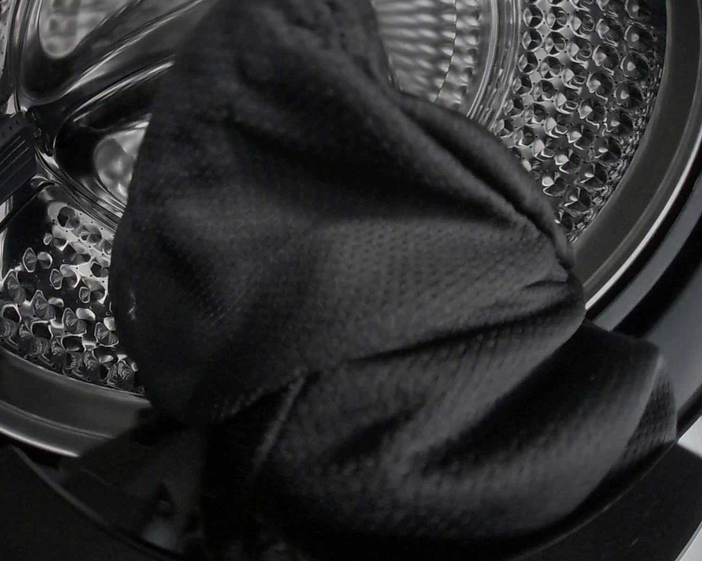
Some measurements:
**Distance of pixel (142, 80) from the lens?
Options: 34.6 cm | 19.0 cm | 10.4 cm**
10.4 cm

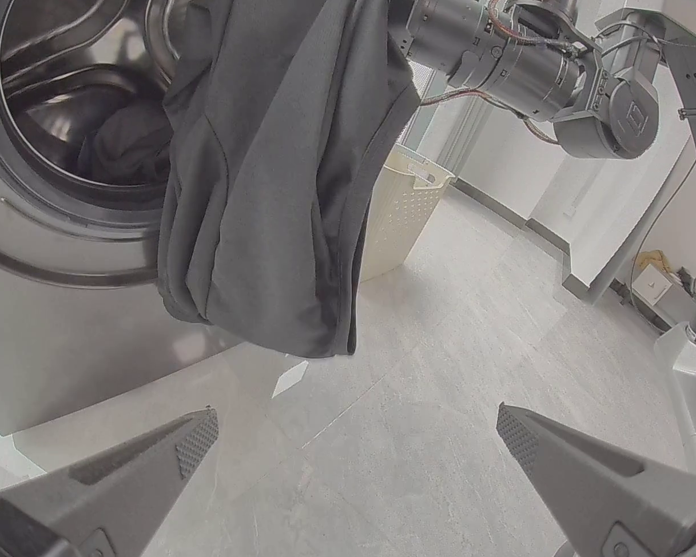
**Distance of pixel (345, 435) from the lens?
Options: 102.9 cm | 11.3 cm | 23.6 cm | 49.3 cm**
49.3 cm

